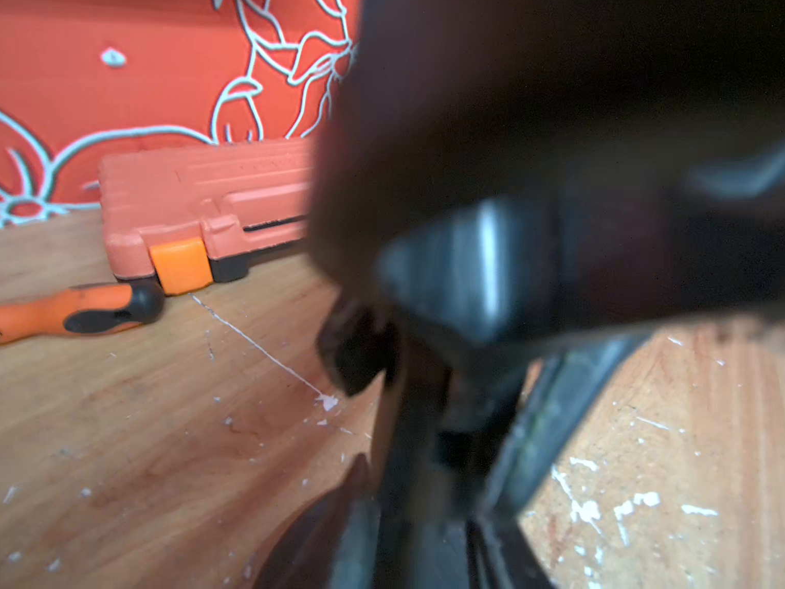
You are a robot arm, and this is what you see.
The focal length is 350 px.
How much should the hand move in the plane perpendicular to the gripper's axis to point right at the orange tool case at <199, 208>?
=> 18.0 centimetres to the left and 0.1 centimetres up should do it.
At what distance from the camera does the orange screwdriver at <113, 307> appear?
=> Close to 23.3 centimetres.
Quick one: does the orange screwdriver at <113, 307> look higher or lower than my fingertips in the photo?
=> In the photo, the orange screwdriver at <113, 307> appears higher than the fingertips.
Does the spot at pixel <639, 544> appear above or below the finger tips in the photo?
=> In the photo, the spot at pixel <639, 544> is below the finger tips.
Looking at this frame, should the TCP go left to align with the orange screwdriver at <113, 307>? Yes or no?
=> Yes
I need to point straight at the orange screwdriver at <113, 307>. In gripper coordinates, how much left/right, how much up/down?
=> The sideways and vertical offset from the gripper's axis to the orange screwdriver at <113, 307> is 20.4 centimetres to the left and 3.8 centimetres down.
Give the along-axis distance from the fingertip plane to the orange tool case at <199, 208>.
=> The orange tool case at <199, 208>: 21.7 centimetres.
